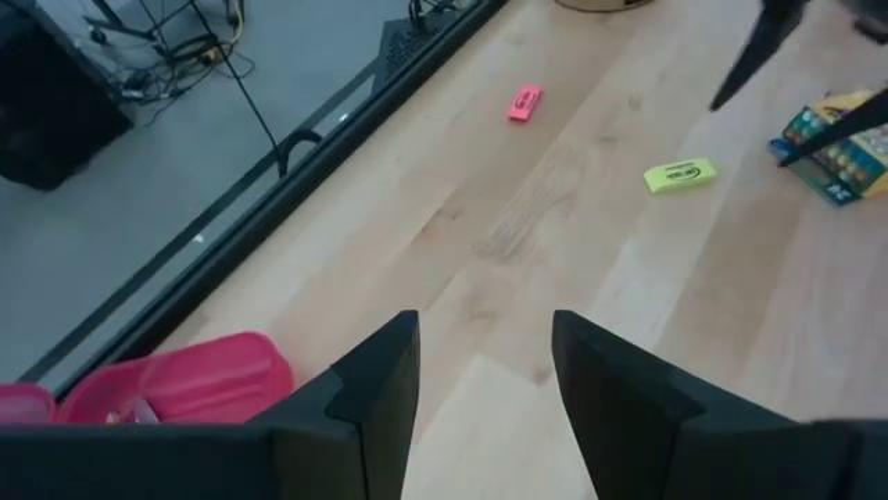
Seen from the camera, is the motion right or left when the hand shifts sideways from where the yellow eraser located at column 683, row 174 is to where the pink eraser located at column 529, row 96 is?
left
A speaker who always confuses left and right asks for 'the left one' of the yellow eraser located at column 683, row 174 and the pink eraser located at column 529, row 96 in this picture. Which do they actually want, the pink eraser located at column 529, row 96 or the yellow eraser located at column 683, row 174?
the yellow eraser
